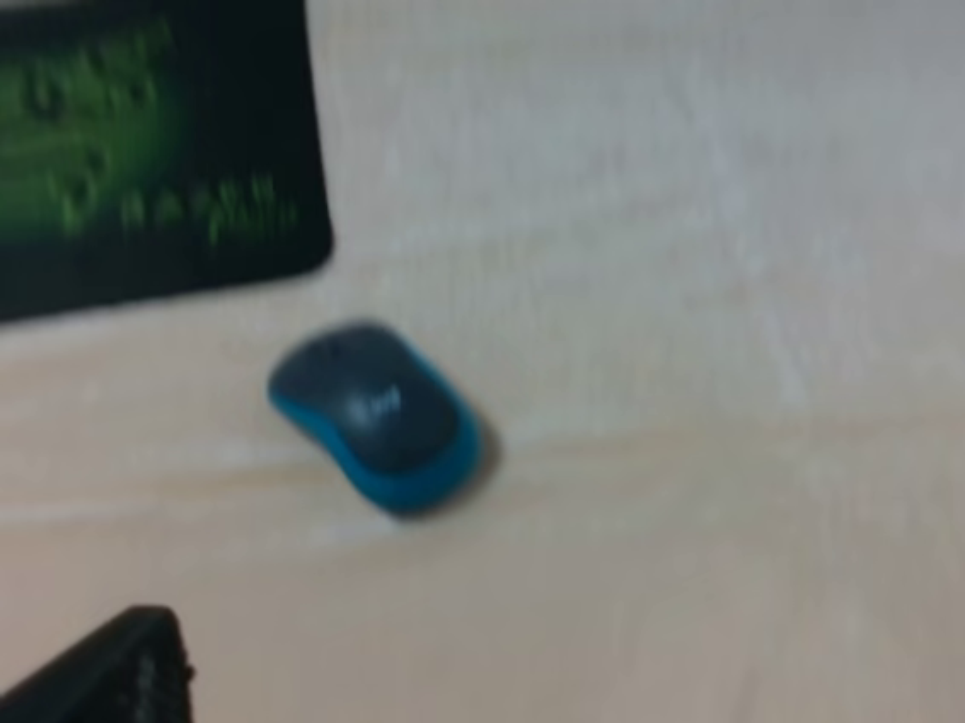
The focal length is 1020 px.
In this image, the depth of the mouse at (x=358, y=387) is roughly thirty-eight centimetres.
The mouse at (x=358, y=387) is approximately five centimetres in width.
